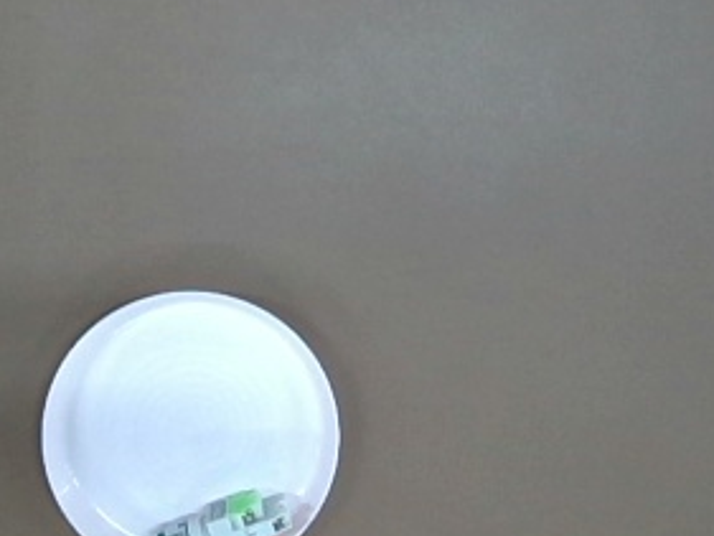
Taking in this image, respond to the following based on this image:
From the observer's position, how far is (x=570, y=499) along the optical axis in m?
0.66

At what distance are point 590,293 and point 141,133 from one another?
11.99 inches

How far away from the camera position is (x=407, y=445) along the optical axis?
0.65 metres

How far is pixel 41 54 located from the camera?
59.2 centimetres

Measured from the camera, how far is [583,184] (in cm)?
63.8

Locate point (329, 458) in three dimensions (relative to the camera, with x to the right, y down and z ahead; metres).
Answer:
(-0.018, 0.120, 0.629)

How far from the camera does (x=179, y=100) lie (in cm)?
60.4

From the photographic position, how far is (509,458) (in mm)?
653

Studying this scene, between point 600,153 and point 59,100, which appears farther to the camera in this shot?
point 600,153

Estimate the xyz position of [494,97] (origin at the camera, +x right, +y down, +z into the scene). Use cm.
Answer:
(8.6, -10.8, 62.5)

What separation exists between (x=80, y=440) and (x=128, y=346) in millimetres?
68

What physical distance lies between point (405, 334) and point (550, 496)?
0.14 m

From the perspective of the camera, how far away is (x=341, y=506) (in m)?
0.65

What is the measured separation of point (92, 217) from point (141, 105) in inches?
3.01

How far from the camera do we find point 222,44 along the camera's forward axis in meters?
0.60

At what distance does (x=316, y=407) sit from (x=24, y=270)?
0.668 feet

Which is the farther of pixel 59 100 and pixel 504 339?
pixel 504 339

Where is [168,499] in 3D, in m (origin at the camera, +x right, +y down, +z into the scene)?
(-0.121, 0.147, 0.628)

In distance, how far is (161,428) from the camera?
62.3 centimetres

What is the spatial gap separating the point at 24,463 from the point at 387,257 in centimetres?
26.6
